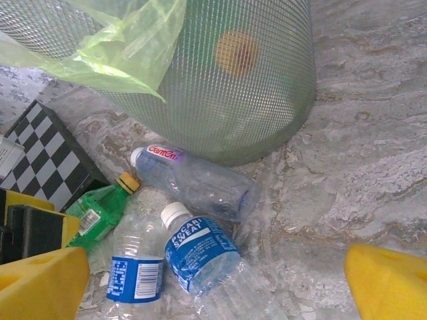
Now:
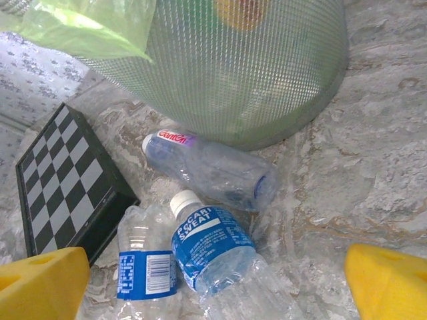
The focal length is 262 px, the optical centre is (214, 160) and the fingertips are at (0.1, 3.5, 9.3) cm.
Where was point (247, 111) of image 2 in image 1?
[231, 135]
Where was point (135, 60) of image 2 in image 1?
[145, 95]
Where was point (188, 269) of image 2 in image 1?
[183, 273]
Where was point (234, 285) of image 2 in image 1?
[225, 285]
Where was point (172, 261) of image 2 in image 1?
[160, 269]
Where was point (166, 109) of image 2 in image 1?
[162, 130]
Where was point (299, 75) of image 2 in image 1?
[278, 107]
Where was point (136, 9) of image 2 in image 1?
[157, 63]
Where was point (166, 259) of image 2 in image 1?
[155, 267]
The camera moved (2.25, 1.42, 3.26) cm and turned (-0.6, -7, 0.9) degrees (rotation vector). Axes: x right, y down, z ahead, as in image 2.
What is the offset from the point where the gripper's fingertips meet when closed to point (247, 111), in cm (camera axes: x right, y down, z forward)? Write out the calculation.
Match in image 1: (231, 135)
Lens distortion: small
With the camera's turn undone = (231, 135) rotated by (0.6, 7, -0.9) degrees = (263, 131)
Parallax in y = 131 - 111 = 20 px
Pixels from centre = 131 - 160 = -29 px
Depth = (focal length · move down - pixels from centre · move ahead) / parallax = (262 · 1.42 - (-29) · 3.26) / 20 = (372.04 - (-94.54)) / 20 = 466.58 / 20 = 23.3 cm
Right of the camera = (x - centre x) · depth / focal length = (247 - 214) · 23.3 / 262 = 2.9 cm
Down from the camera = (y - centre y) · depth / focal length = (111 - 160) · 23.3 / 262 = -4.4 cm
Offset = (right, down, depth) - fingertips = (2.9, -4.4, 23.3) - (0.1, 3.5, 9.3) = (2.8, -7.9, 14.0) cm
Between the fingers? no
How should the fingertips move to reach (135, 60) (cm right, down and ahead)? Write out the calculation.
Match in image 1: (145, 95)
Lens distortion: small
With the camera's turn undone = (145, 95) rotated by (0.6, 7, -0.9) degrees = (177, 95)
Parallax in x = 177 - 135 = 42 px
Pixels from centre = 177 - 214 = -37 px
Depth = (focal length · move right - pixels from centre · move ahead) / parallax = (262 · 2.25 - (-37) · 3.26) / 42 = (589.5 - (-120.62)) / 42 = 710.12 / 42 = 16.9 cm
Right of the camera = (x - centre x) · depth / focal length = (135 - 214) · 16.9 / 262 = -5.1 cm
Down from the camera = (y - centre y) · depth / focal length = (60 - 160) · 16.9 / 262 = -6.5 cm
Offset = (right, down, depth) - fingertips = (-5.1, -6.5, 16.9) - (0.1, 3.5, 9.3) = (-5.2, -10.0, 7.6) cm
Between the fingers? no
